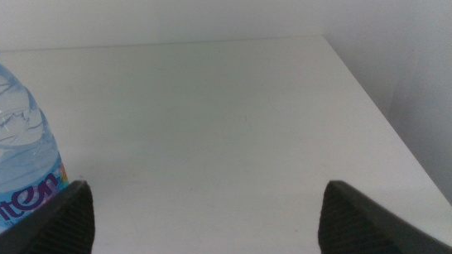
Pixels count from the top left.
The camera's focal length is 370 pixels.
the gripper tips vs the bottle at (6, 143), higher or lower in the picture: Lower.
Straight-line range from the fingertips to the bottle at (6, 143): 18.1 cm.
